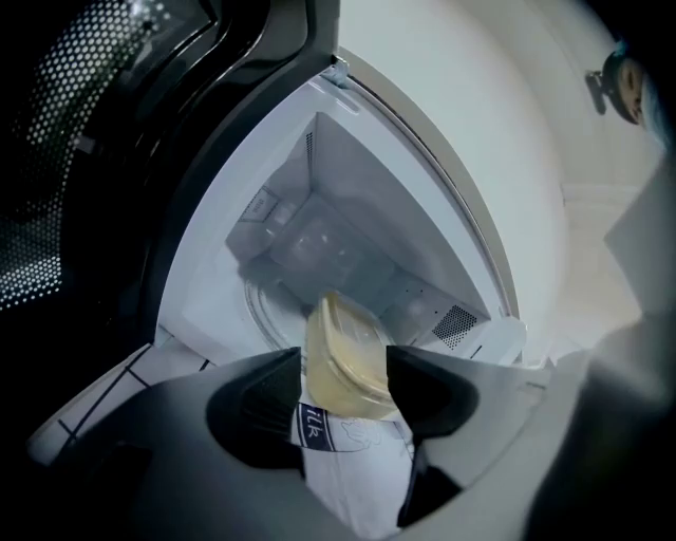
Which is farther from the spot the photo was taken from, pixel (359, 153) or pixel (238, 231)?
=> That would be pixel (238, 231).
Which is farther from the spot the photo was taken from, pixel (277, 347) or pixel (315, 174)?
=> That would be pixel (315, 174).
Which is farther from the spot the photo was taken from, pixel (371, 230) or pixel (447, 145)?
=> That would be pixel (447, 145).
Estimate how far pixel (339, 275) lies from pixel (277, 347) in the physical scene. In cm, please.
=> I get 27.2 centimeters.
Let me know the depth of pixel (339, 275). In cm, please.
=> About 39.5 centimeters from the camera.
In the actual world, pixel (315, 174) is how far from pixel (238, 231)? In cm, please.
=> They're about 12.7 centimeters apart.
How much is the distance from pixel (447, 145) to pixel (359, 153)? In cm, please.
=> My estimate is 57.6 centimeters.
